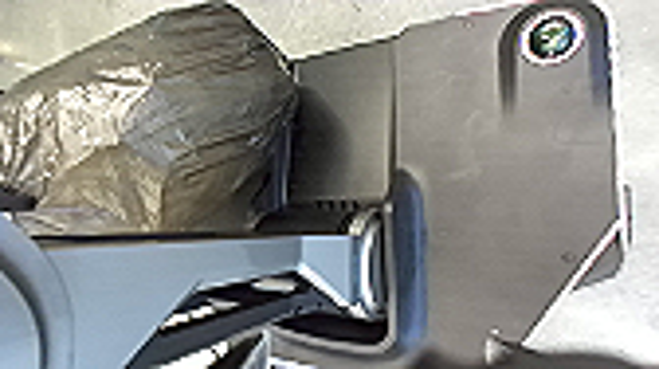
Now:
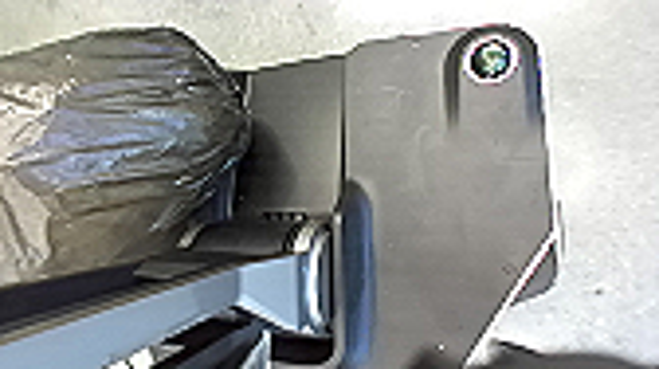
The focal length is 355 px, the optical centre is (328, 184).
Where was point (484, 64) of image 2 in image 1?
[544, 43]
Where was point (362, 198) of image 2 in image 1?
[413, 186]
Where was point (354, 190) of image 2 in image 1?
[405, 178]
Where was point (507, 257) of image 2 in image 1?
[568, 244]
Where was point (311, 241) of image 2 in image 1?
[365, 231]
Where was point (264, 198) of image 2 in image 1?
[315, 186]
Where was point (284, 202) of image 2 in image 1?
[335, 190]
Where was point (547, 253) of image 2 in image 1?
[613, 238]
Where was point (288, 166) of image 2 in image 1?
[339, 155]
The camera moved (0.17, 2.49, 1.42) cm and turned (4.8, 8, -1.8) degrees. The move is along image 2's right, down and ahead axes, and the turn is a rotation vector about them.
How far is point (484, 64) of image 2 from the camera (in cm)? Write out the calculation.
Match in image 1: (544, 43)
Lens distortion: small
Without the rotation = (544, 43) rotated by (-4.8, -8, 1.8) degrees = (480, 90)
Shift in y = 90 - 64 = 26 px
Pixels from centre = 90 - 184 = -94 px
Depth = (focal length × move down - pixels from centre × move ahead) / shift = (355 × 2.49 - (-94) × 1.42) / 26 = (883.95 - (-133.48)) / 26 = 1017.43 / 26 = 39.1 cm
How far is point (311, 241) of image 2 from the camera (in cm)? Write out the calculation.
Match in image 1: (365, 231)
Lens distortion: small
Without the rotation = (365, 231) rotated by (-4.8, -8, 1.8) degrees = (313, 262)
Shift in y = 262 - 241 = 21 px
Pixels from centre = 262 - 184 = 78 px
Depth = (focal length × move down - pixels from centre × move ahead) / shift = (355 × 2.49 - 78 × 1.42) / 21 = (883.95 - 110.76) / 21 = 773.19 / 21 = 36.8 cm
